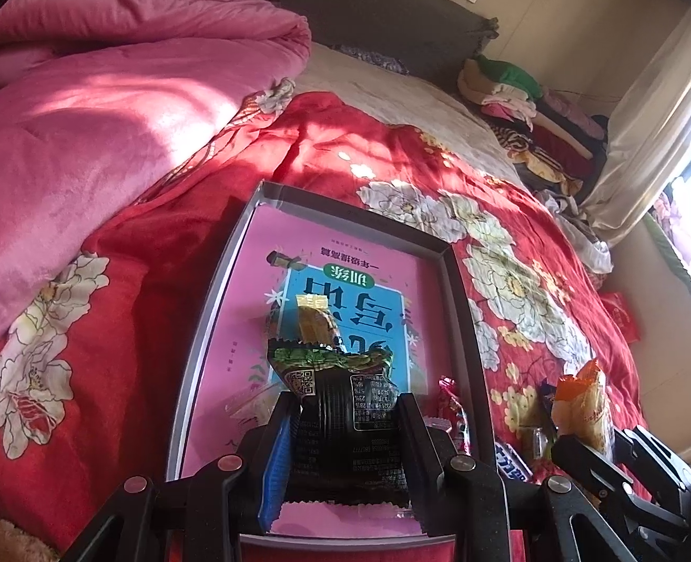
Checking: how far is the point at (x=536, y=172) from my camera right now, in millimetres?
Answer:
1483
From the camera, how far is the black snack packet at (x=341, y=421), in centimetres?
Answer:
9.8
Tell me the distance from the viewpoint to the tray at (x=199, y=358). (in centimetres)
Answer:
20.0
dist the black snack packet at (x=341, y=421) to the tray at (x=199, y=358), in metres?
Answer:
0.142
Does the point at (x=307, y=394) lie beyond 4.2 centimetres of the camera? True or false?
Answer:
true
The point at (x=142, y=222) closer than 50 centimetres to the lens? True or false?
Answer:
true
